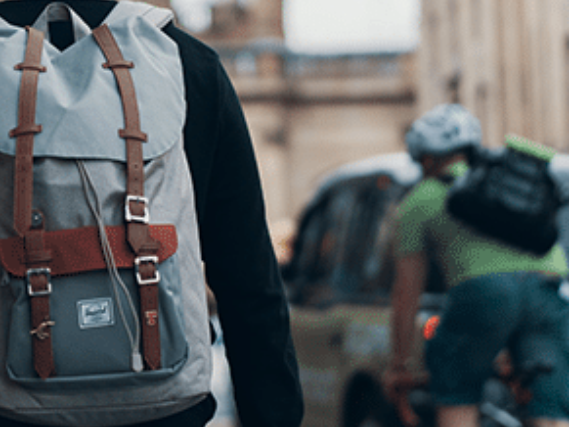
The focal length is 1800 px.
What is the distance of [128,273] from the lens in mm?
2484

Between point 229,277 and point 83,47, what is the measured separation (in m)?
0.43

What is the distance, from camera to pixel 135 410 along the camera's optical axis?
2.49 meters

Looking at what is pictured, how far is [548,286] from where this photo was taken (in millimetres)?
6449

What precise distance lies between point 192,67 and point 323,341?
804 cm

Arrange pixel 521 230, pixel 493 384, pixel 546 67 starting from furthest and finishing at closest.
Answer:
pixel 546 67
pixel 493 384
pixel 521 230

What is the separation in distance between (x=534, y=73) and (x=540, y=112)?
4.05 feet

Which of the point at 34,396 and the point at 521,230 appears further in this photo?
the point at 521,230

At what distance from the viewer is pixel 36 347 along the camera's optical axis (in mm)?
2436

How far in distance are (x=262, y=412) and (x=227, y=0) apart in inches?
2857

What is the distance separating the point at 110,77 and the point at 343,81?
236 feet

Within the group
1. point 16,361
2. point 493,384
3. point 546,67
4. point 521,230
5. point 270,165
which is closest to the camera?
point 16,361

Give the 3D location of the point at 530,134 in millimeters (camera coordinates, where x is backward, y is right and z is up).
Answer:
(-53918, 7291, 2354)

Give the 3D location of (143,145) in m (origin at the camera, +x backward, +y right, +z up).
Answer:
(-2.52, -0.20, 0.09)

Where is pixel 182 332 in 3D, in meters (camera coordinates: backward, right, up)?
(-2.52, -0.14, -0.17)

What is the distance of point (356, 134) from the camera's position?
244 feet

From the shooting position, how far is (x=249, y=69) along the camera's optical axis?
73491 millimetres

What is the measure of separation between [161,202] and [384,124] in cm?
7219

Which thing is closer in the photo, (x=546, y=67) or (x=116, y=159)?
(x=116, y=159)

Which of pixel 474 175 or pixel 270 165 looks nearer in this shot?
pixel 474 175

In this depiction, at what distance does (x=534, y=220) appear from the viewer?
21.0ft

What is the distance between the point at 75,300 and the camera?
246cm

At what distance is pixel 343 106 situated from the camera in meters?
74.1
